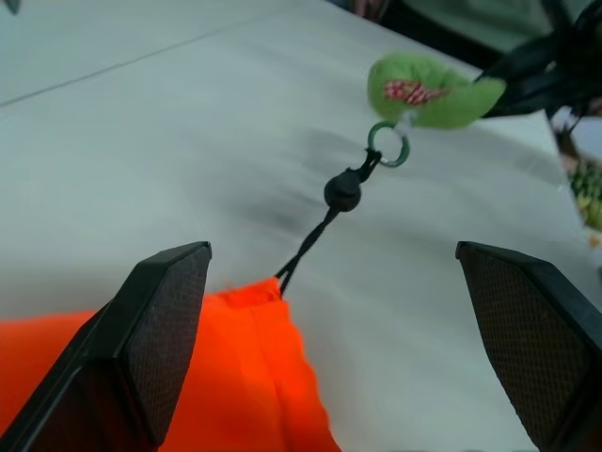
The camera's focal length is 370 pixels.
How much further from the lens than the surface at (469, 87) is the surface at (510, 168)? [centimeters] Round it. Answer in JSON.
Answer: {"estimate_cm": 16}
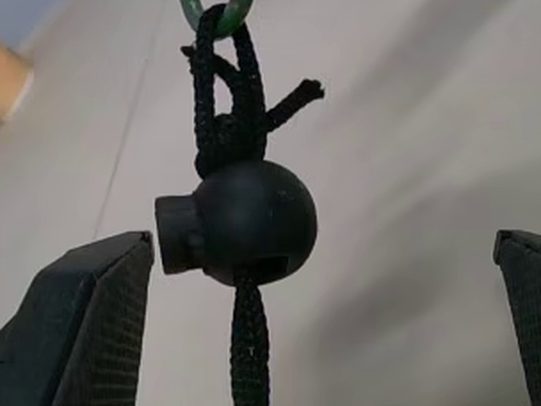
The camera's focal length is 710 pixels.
How much further from the lens than the round black stopper at (239, 223) is the surface at (411, 130)? [centimeters] Round it. Answer in JSON.
Answer: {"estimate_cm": 7}
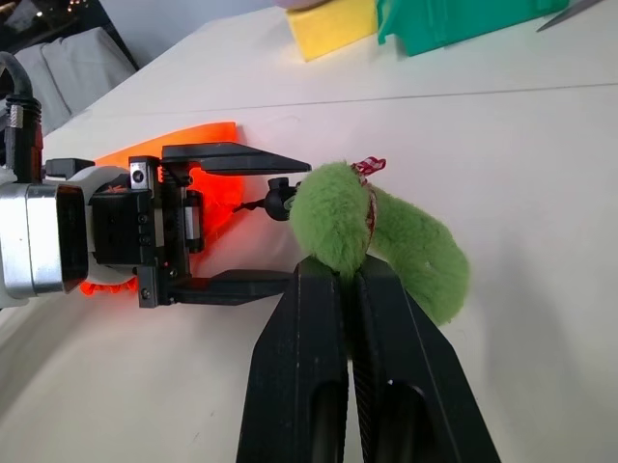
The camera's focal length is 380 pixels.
How much further from the lens than the fuzzy green tag at (381, 237) is the surface at (267, 108)? [centimeters] Round it. Answer in JSON.
Answer: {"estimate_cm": 30}
